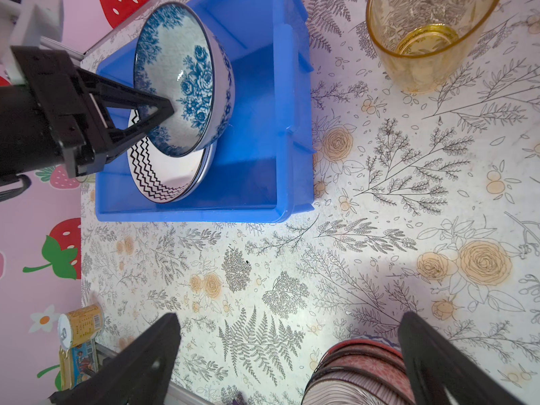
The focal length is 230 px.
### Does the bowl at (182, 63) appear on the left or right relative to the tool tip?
left

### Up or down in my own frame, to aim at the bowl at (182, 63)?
up

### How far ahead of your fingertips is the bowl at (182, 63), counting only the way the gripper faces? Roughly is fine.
208 mm

